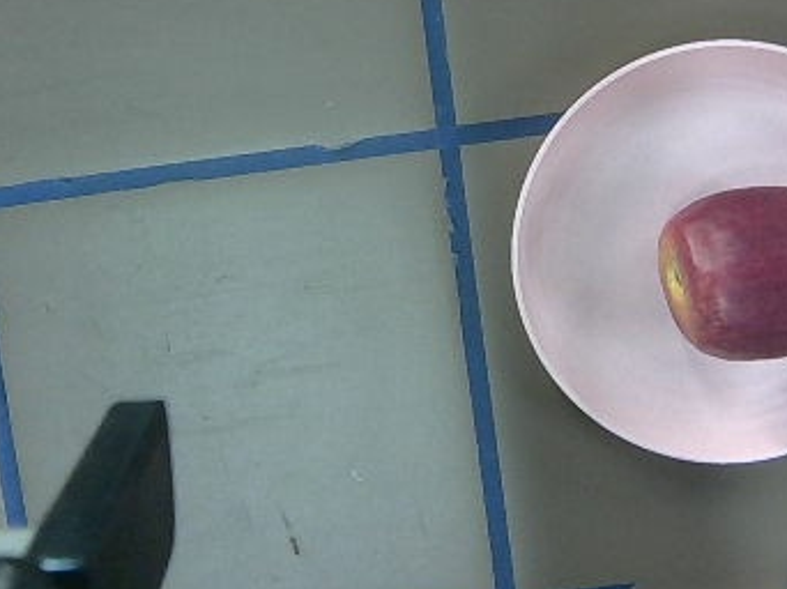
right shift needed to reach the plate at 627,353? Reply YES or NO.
YES
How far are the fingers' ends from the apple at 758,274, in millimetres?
Roughly 313 millimetres.
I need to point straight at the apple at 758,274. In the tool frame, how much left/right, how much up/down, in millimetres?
It's 124 millimetres right and 65 millimetres down.
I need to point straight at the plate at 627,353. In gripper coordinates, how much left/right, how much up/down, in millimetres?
Shift 83 millimetres right and 125 millimetres down.
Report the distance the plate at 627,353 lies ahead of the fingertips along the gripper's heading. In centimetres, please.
The plate at 627,353 is 34 centimetres ahead.
